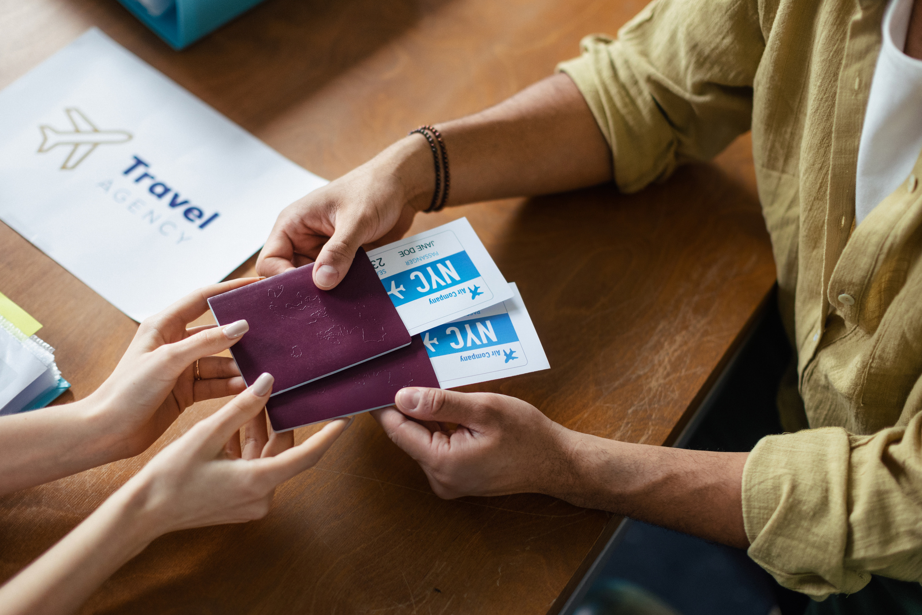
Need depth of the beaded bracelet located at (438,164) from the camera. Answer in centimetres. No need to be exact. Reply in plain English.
The depth of the beaded bracelet located at (438,164) is 65 centimetres.
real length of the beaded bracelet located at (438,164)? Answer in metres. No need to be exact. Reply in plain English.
Physically, the beaded bracelet located at (438,164) is about 0.06 metres in length.
